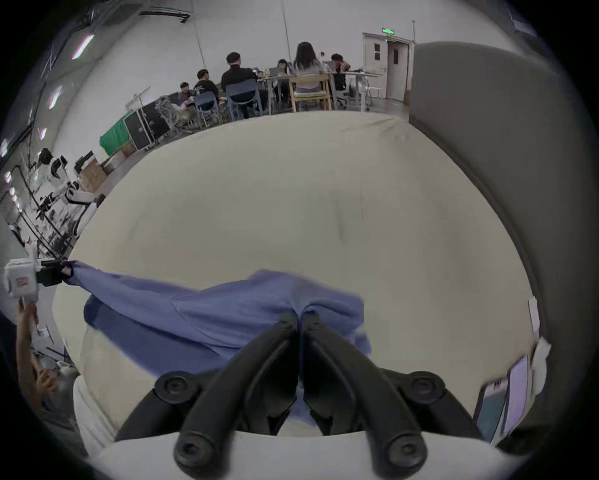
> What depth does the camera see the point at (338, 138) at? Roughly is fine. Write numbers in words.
Fifty-nine centimetres
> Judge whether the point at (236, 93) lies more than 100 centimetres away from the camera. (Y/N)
Y
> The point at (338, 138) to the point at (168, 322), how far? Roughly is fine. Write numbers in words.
Seventy-two centimetres
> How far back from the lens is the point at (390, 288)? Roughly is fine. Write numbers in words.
Twenty-four centimetres
